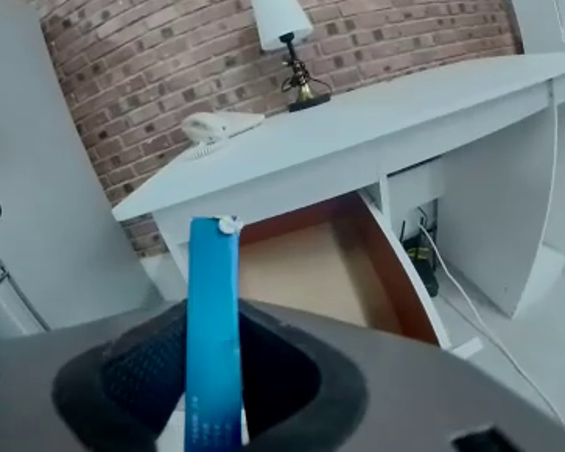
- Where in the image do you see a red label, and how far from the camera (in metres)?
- I don't see the red label anywhere in the frame.
